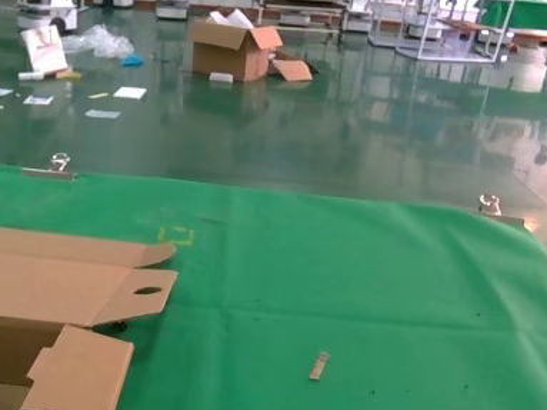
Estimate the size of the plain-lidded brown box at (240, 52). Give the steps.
Actual span ~ 55.8 cm
Opposite edges: (193, 48), (268, 55)
Span in pixels = sqrt((268 - 193)**2 + (55 - 48)**2) = 75 px
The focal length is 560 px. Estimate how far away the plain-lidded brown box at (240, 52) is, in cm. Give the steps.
Distance = focal length * actual span / span in pixels = 560 * 55.8 / 75 = 416.6 cm
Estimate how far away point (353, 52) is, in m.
5.072
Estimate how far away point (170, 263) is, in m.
0.575
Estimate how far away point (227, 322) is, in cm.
49.4
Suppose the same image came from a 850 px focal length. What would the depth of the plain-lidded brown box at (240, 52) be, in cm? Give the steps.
Distance = focal length * actual span / span in pixels = 850 * 55.8 / 75 = 632.4 cm
